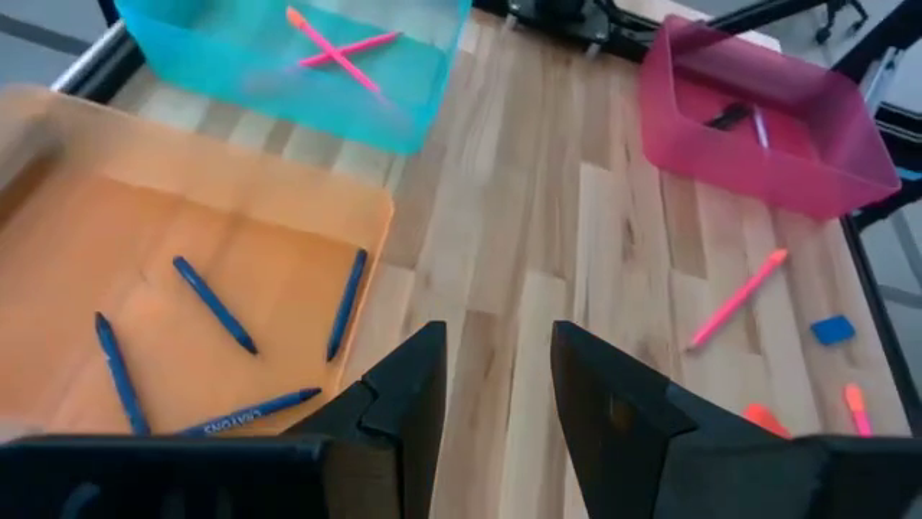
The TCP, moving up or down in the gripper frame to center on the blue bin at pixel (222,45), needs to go 3.6 inches up.
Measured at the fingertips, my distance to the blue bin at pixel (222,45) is 14.3 inches.
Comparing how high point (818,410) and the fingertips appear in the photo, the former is lower.
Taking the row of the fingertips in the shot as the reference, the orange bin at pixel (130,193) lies above it.
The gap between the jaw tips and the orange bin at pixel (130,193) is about 13.9 inches.
